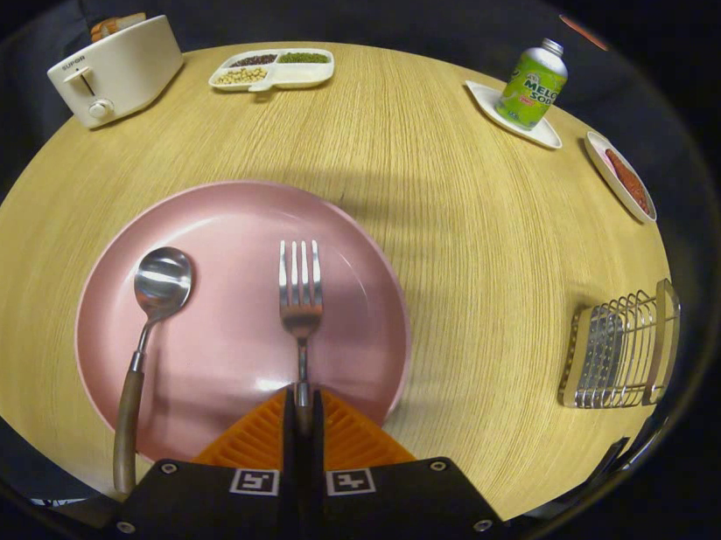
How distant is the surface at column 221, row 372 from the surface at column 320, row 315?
7.3cm.
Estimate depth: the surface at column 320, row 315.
16.3cm.
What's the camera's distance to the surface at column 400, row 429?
16.1cm.
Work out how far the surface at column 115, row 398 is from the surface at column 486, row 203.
33.3cm.
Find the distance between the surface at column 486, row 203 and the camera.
23.5cm.
